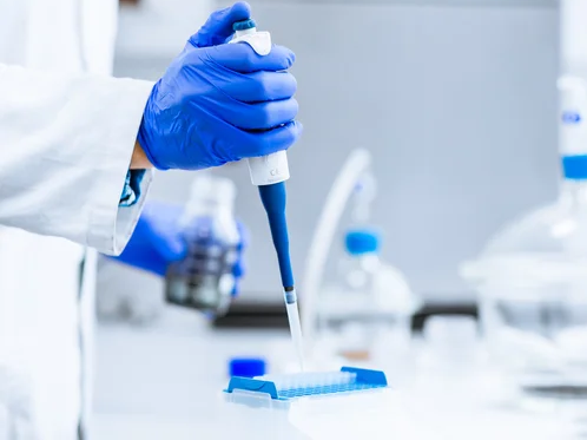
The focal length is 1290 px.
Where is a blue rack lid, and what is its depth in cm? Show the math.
Location: (311, 389)
Edges: (225, 389), (387, 380)
Size in the image = √((387 − 225)² + (389 − 380)²) = 162 px
Physical size ≈ 12.5 cm
Distance from the camera = focal length × physical size ÷ size in the image = 1290 × 12.5 ÷ 162 = 99.5 cm
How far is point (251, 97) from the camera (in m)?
0.98
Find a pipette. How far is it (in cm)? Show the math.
Location: (275, 194)
Edges: (249, 19), (301, 368)
Size in the image = √((301 − 249)² + (368 − 19)²) = 353 px
Physical size ≈ 27.5 cm
Distance from the camera = focal length × physical size ÷ size in the image = 1290 × 27.5 ÷ 353 = 100.5 cm
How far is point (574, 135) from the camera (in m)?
1.34
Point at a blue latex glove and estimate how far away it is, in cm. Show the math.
Location: (221, 100)
Edges: (147, 157), (289, 50)
Size in the image = √((289 − 147)² + (157 − 50)²) = 178 px
Physical size ≈ 13.5 cm
Distance from the camera = focal length × physical size ÷ size in the image = 1290 × 13.5 ÷ 178 = 97.8 cm
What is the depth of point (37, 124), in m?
1.00
